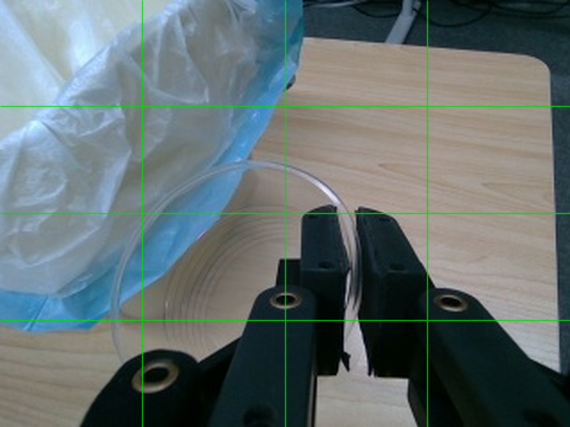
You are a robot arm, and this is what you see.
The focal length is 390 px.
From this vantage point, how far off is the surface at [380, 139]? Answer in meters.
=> 0.308
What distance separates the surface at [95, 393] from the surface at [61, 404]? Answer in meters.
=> 0.019
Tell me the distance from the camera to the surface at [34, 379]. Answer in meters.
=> 0.232
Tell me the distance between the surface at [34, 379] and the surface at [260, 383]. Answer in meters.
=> 0.239
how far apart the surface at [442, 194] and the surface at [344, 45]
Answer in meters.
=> 0.218
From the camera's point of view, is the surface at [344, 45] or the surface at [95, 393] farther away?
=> surface at [344, 45]
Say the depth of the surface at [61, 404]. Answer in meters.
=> 0.221
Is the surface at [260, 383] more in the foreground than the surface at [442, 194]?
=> yes
